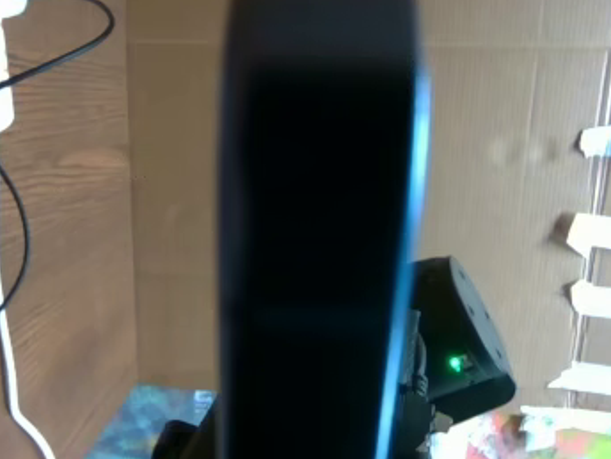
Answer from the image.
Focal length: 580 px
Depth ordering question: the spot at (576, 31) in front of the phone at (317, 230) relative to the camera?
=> No.
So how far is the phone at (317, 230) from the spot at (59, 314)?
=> ~29 in.
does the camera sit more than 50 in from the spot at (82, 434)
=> No.
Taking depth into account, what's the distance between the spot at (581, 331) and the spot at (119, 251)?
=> ~30 in.
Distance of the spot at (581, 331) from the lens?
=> ~38 in.
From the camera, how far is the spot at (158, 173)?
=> ~38 in.
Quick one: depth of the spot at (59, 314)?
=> ~28 in.
